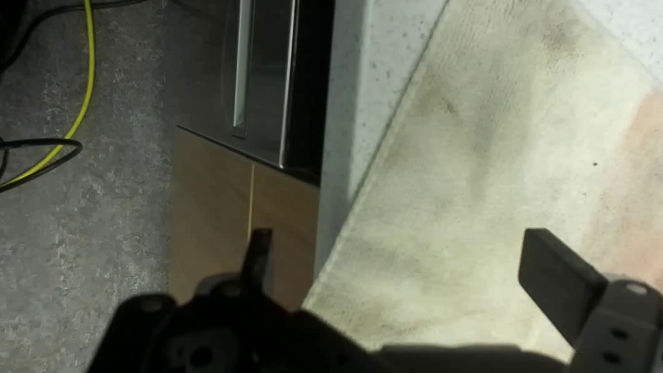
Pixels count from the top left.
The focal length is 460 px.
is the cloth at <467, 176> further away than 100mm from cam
Yes.
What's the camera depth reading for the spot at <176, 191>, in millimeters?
The spot at <176, 191> lies at roughly 868mm from the camera.
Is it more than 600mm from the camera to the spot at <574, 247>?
No.
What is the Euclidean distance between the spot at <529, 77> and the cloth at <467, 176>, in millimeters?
The distance of the spot at <529, 77> from the cloth at <467, 176> is about 53mm.
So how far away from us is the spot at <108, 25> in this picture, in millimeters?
From the lens, the spot at <108, 25> is about 918mm away.
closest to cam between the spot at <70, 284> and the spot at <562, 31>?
Between the spot at <562, 31> and the spot at <70, 284>, the nearer to the camera turns out to be the spot at <562, 31>.
